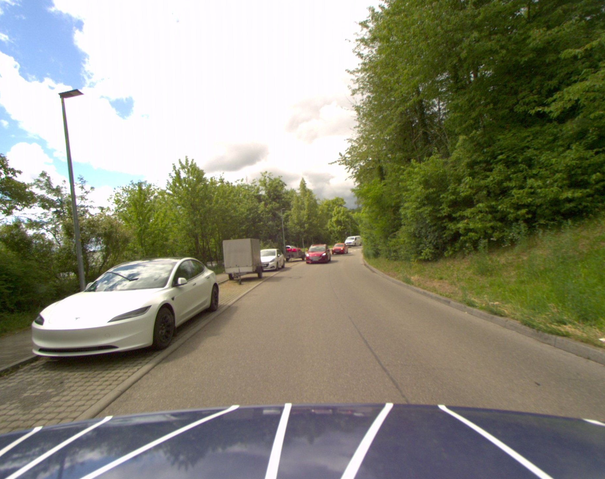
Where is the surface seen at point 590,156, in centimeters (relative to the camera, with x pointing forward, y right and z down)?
(755, 678, -194)

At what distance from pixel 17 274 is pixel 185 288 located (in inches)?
205

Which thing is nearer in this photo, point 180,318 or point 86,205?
point 180,318

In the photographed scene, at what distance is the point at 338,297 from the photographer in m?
9.79

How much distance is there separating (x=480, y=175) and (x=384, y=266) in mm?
8671

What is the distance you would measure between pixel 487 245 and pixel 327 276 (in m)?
9.38

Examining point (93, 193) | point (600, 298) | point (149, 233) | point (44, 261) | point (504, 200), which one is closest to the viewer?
point (600, 298)

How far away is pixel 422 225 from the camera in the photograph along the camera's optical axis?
37.6 feet

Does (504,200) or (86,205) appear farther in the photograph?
(86,205)

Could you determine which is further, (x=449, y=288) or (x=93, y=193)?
(x=93, y=193)

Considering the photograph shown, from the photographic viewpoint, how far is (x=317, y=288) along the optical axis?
1190 cm

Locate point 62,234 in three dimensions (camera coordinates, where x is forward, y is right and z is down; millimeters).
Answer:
(9001, -7541, -134)

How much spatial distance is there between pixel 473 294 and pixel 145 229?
43.4ft

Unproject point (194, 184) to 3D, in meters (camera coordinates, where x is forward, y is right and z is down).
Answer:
(19.47, -7.19, -3.58)

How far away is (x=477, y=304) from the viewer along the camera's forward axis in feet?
22.7

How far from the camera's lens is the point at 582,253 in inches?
269

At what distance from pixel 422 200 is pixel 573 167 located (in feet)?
15.0

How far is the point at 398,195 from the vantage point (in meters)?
15.1

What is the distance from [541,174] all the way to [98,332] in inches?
403

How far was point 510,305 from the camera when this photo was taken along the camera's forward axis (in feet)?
20.6

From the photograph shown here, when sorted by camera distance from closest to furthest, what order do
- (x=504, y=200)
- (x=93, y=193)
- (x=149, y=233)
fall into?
(x=504, y=200), (x=93, y=193), (x=149, y=233)

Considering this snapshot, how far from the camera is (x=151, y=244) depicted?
1506 centimetres

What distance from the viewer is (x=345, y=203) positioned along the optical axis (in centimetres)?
7273
